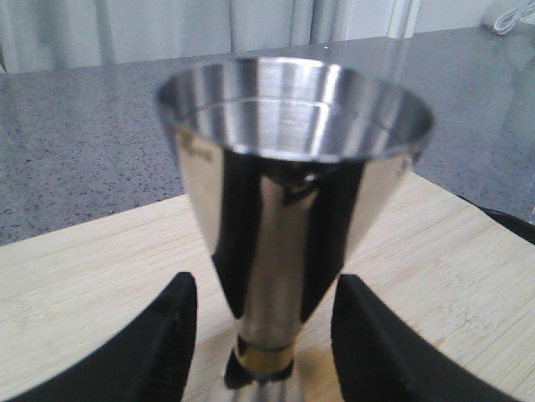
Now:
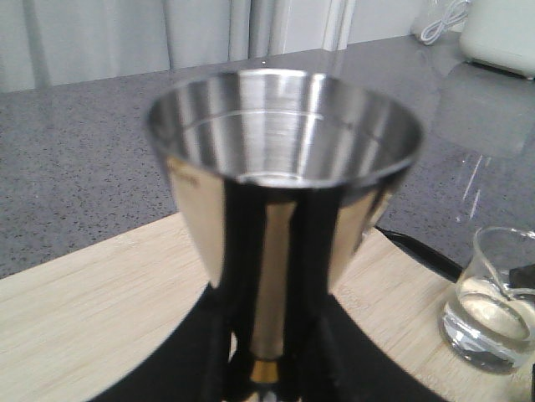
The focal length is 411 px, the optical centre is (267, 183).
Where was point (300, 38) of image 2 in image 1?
[364, 26]
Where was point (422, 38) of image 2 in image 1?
[495, 27]
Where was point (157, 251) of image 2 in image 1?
hidden
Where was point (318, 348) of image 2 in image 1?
on the gripper
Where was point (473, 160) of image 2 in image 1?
out of view
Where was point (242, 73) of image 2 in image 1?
moved
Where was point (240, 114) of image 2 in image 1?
moved
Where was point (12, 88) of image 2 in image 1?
[79, 65]
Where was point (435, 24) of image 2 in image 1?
[510, 13]
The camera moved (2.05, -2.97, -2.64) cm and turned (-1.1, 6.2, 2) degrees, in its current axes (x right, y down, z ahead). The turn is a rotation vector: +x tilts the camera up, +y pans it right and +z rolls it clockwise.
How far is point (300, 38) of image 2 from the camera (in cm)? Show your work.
Match in image 1: (364, 26)
Lens distortion: small
Corrected for the turn = (364, 26) rotated by (1.1, -6.2, -2) degrees = (313, 17)
Disparity in y = 17 − 38 = -21 px
Pixels from centre = 17 − 183 = -166 px
Depth = (focal length × move down − pixels from centre × move ahead) / disparity = (411 × (-2.97) − (-166) × (-2.64)) / (-21) = (-1220.67 − 438.24) / (-21) = -1658.91 / (-21) = 79.0 cm
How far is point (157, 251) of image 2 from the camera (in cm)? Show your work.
Match in image 1: hidden, so can't triangulate
Estimated depth ≈ 25.9 cm
